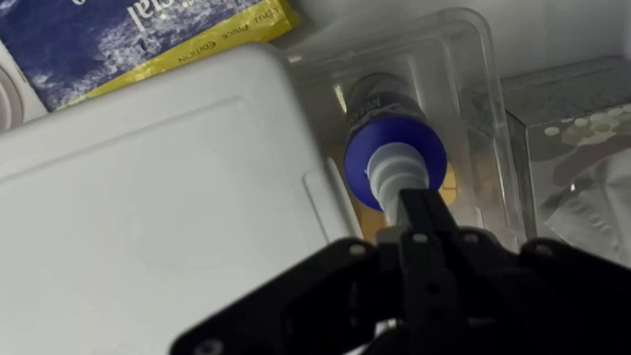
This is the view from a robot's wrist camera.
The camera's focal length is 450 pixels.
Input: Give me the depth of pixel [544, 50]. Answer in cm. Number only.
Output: 33
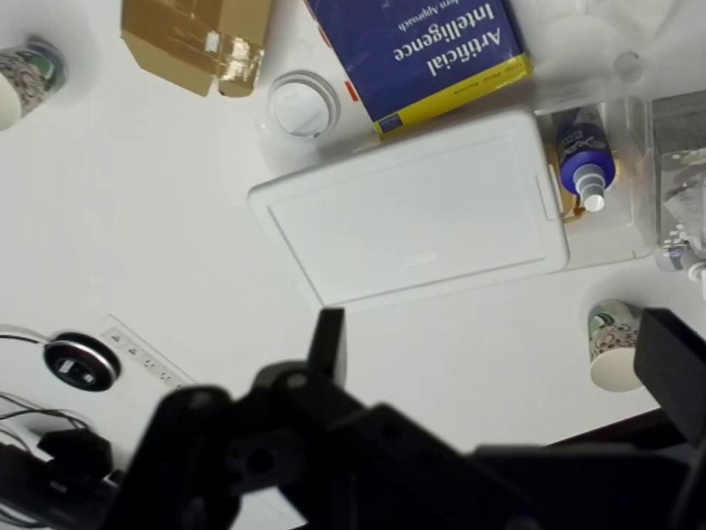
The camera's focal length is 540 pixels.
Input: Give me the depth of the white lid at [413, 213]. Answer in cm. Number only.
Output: 59
